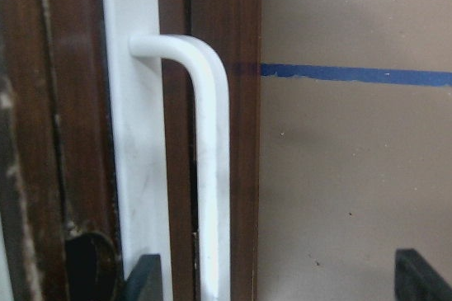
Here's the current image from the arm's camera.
Tell me the horizontal and vertical moves to align the end effector with the handle at pixel 136,47.
A. right 0.049m / down 0.085m
B. left 0.049m / up 0.085m
C. left 0.049m / down 0.085m
D. right 0.049m / up 0.085m
B
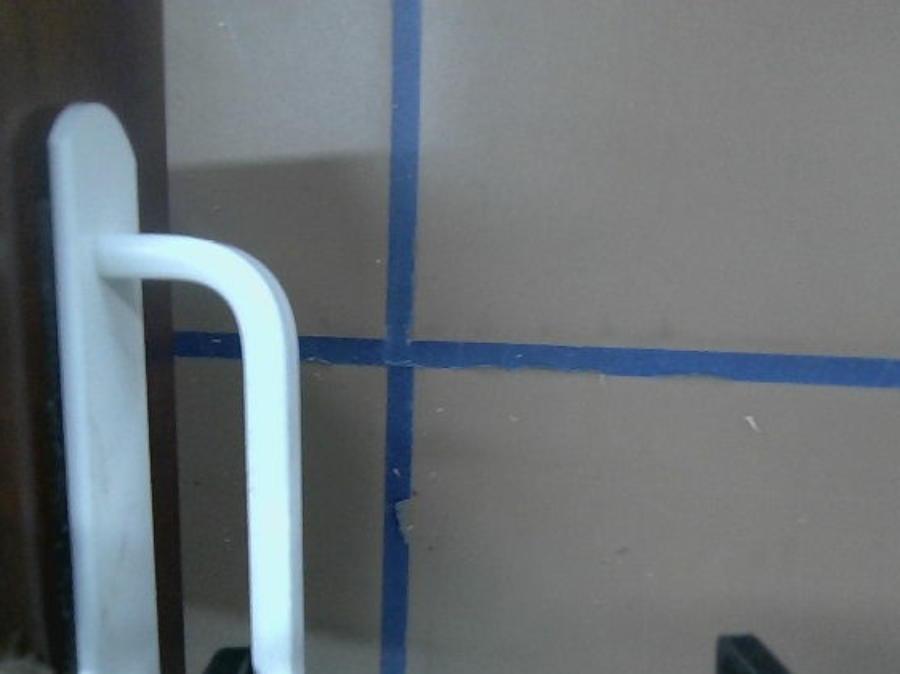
Tell me the horizontal and vertical moves to align the end effector with the handle at pixel 103,260.
A. left 0.069m / down 0.083m
B. right 0.069m / up 0.083m
C. left 0.069m / up 0.083m
D. right 0.069m / down 0.083m
C
